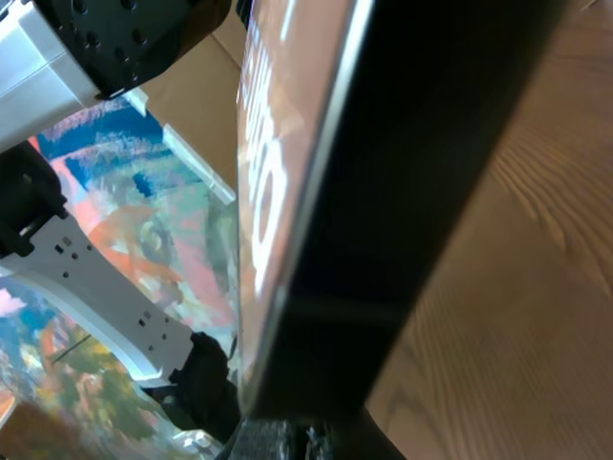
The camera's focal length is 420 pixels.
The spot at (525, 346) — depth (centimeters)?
38.6
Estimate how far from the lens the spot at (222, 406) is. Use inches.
18.4
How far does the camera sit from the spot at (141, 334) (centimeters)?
41.6
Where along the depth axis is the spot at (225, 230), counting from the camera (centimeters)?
103.1
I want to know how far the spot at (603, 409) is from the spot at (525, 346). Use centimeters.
7.9
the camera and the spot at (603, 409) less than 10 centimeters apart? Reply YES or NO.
NO
